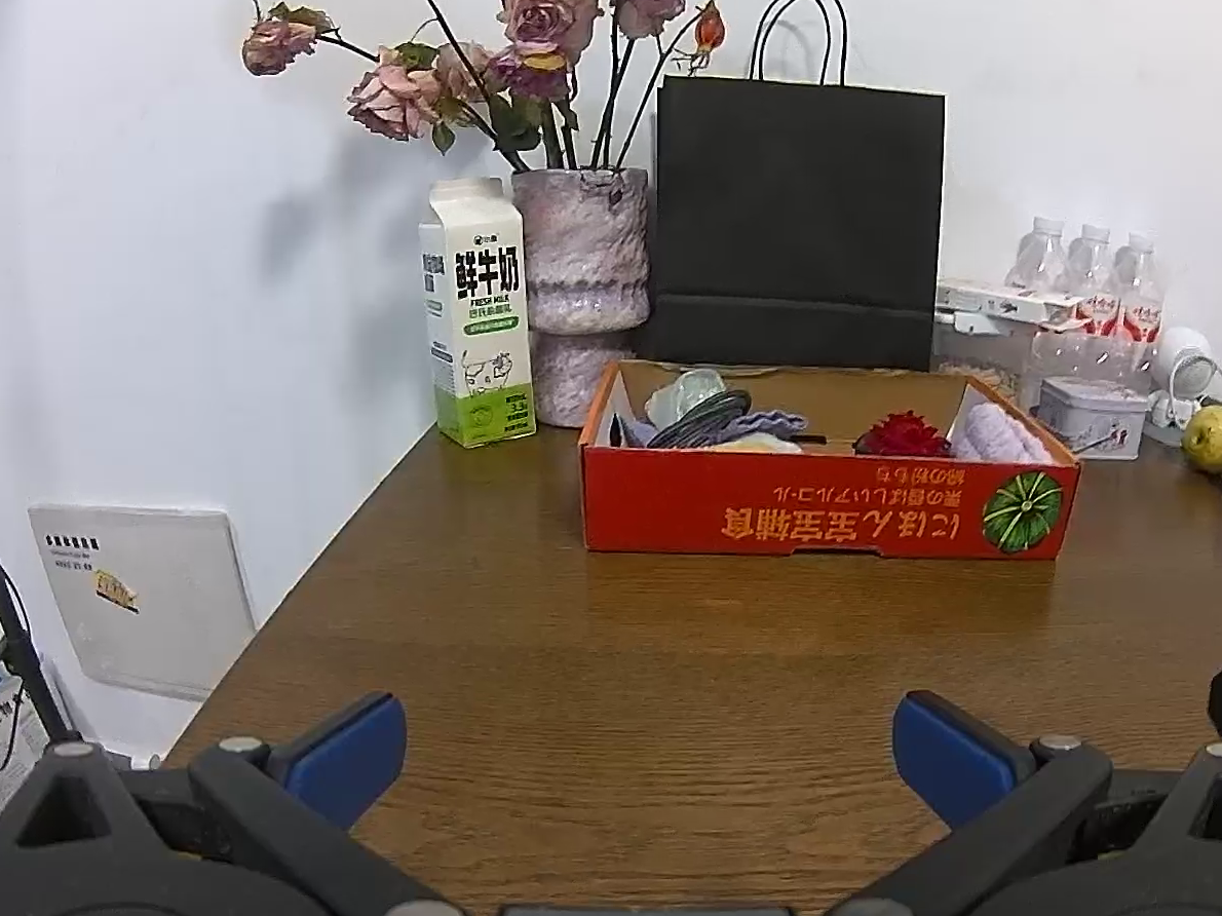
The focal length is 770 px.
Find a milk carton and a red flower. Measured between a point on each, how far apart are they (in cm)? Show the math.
Milk carton: at (478, 313), depth ≈ 62.3 cm
Red flower: at (902, 436), depth ≈ 50.9 cm
Gap in the image plane ≈ 33.9 cm
Depth gap = 62.3 - 50.9 = 11.4 cm
Straight-line distance = √(gap in the image plane² + depth gap²) = √(33.9² + 11.4²) = 35.8 cm
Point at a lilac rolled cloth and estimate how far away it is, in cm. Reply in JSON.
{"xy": [999, 440], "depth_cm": 47.6}
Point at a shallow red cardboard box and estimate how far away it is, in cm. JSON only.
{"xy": [825, 519], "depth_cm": 46.8}
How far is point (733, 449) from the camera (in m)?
0.496
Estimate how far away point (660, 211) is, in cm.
63.2
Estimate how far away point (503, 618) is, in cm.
41.8
